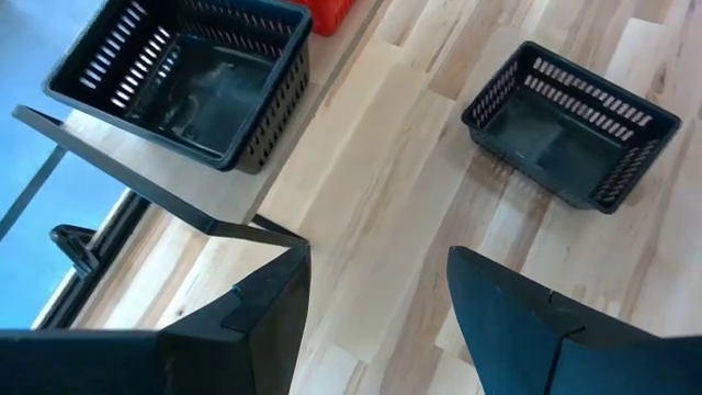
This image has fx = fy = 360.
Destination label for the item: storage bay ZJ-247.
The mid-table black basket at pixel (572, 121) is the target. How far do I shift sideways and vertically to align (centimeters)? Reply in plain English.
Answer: Needs 22.3 centimeters to the right and 0.7 centimeters up to point at the mid-table black basket at pixel (572, 121).
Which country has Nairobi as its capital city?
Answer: Kenya
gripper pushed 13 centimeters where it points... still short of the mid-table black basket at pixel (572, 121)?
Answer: Yep.
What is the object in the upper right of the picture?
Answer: It is a black plastic basket with slotted sides.
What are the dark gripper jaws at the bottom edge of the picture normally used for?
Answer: Grasping and moving objects
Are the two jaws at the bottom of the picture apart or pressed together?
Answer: The two jaws are apart.
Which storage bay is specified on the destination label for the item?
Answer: Storage bay ZJ-247
